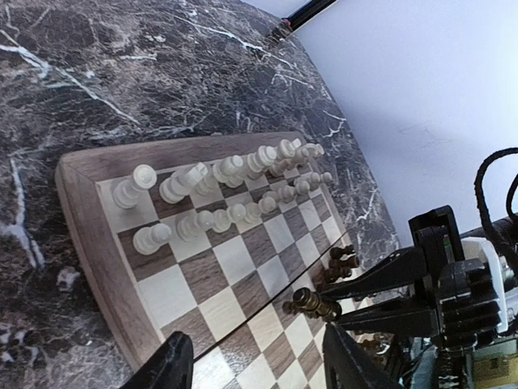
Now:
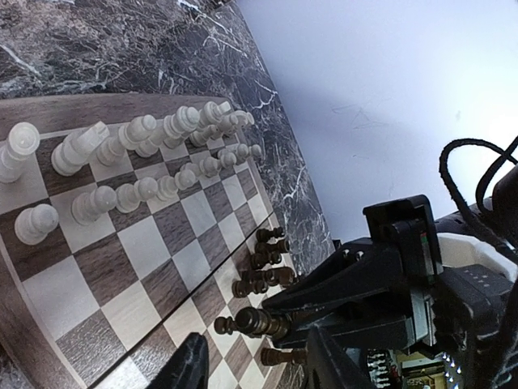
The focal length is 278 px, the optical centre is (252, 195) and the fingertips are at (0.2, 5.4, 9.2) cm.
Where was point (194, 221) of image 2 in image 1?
[275, 240]
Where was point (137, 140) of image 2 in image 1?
[227, 175]
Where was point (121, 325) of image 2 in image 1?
[213, 320]
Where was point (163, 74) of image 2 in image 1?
[240, 114]
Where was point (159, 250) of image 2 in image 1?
[246, 263]
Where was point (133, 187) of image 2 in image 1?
[226, 212]
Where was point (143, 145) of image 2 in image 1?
[232, 178]
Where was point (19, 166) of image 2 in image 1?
[136, 196]
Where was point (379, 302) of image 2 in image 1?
[417, 299]
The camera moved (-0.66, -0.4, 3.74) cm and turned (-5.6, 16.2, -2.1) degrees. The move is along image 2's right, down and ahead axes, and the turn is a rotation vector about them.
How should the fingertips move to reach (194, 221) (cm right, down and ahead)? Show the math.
Same point in image 1: (275, 240)
Lens distortion: small
Without the rotation = (275, 240) rotated by (5.6, -16.2, 2.1) degrees = (195, 212)
Shift in y = 212 - 221 = -9 px, too small to triangulate
Depth by eye ≈ 20.1 cm
Right of the camera = (x - centre x) × depth / focal length = (194 - 252) × 20.1 / 278 = -4.2 cm
Down from the camera = (y - centre y) × depth / focal length = (221 - 195) × 20.1 / 278 = 1.9 cm
From the fingertips = (right, down, depth) - fingertips = (-4.2, 1.9, 20.1) - (0.2, 5.4, 9.2) = (-4.4, -3.5, 10.9) cm
Between the fingers? no
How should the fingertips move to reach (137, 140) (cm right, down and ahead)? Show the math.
Same point in image 1: (227, 175)
Lens distortion: small
Without the rotation = (227, 175) rotated by (5.6, -16.2, 2.1) degrees = (144, 142)
Shift in x = 144 - 137 = 7 px, too small to triangulate
Depth by eye ≈ 13.2 cm
Right of the camera ≈ -5.9 cm
Down from the camera ≈ -2.8 cm
From the fingertips = (right, down, depth) - fingertips = (-5.9, -2.8, 13.2) - (0.2, 5.4, 9.2) = (-6.1, -8.2, 4.0) cm
Between the fingers? no
